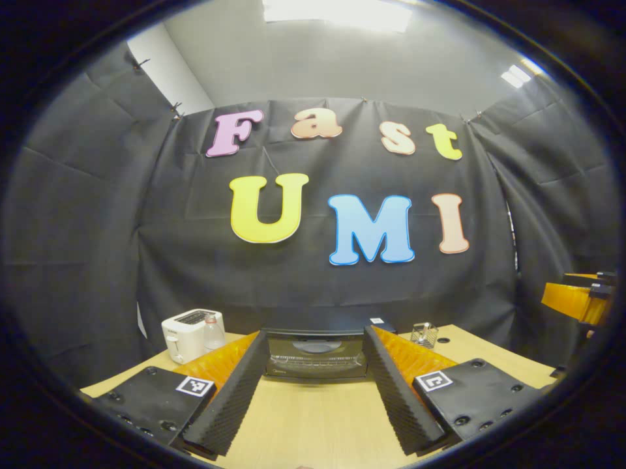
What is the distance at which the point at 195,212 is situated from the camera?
2.809 ft

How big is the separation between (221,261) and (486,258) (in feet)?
4.20

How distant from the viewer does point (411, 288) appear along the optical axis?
77.9 cm

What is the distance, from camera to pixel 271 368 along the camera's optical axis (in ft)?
1.47

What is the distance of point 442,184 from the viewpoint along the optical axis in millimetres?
894

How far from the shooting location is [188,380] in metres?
0.06

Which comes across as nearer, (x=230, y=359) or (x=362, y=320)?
(x=230, y=359)

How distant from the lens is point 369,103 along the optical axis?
1.06 metres

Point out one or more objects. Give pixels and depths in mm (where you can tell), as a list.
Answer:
- white toaster (183,333): 436 mm
- wooden table (315,417)
- plastic bottle (213,333): 446 mm
- black electric oven (315,356)

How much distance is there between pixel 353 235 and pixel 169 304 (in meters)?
0.92

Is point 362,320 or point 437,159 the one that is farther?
point 437,159

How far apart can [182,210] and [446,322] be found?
4.507 feet

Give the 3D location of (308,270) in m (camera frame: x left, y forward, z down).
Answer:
(0.016, 0.812, 0.162)

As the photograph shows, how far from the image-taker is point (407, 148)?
948mm

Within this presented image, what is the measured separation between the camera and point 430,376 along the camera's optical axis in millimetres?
61

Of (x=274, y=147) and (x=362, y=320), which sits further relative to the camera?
(x=274, y=147)

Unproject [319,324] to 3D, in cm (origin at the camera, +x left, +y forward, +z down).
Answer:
(-1.8, 48.7, 26.1)

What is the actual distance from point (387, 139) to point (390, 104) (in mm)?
418
